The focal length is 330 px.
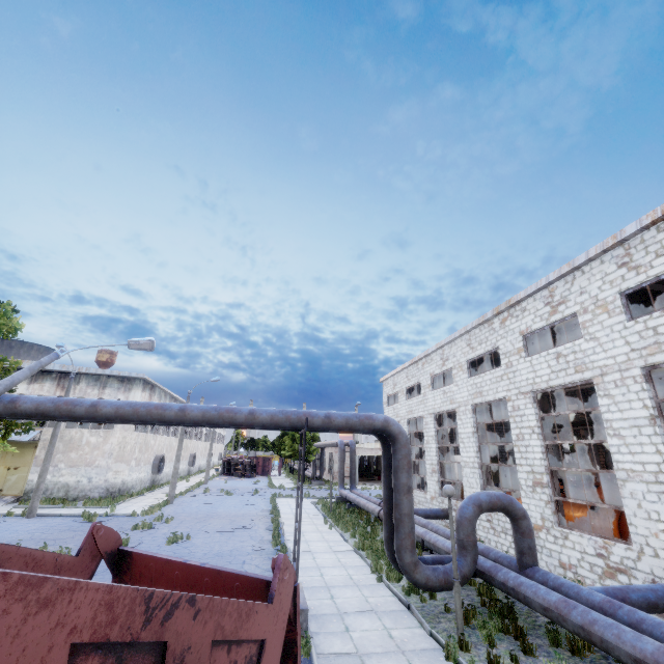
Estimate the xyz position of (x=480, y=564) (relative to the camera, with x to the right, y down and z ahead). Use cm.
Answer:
(446, 697, 994)

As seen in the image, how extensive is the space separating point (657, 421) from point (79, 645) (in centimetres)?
1339

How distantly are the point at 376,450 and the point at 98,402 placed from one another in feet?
148

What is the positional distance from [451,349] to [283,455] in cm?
5227

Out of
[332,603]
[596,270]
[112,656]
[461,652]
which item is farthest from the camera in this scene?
[596,270]

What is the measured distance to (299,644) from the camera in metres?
3.53

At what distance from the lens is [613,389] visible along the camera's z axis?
10.9 m

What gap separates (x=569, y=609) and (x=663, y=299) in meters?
15.1

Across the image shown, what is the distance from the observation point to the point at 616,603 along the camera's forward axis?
727 centimetres

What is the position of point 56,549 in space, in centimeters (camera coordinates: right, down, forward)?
(-1171, 924, 1411)

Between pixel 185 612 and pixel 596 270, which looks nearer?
pixel 185 612

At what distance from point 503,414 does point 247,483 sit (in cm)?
3242

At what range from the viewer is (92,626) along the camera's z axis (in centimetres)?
178

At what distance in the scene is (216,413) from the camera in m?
9.28

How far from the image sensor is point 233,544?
51.5ft

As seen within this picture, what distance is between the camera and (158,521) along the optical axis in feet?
65.1

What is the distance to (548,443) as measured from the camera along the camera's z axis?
44.0 feet

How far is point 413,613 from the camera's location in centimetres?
930

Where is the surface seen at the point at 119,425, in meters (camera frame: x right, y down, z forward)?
(-17.84, 7.90, 27.92)

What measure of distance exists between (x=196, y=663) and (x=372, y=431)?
809cm

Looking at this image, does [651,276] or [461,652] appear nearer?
[461,652]

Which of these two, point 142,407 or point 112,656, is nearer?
point 112,656

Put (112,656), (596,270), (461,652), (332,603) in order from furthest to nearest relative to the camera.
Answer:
(596,270) → (332,603) → (461,652) → (112,656)
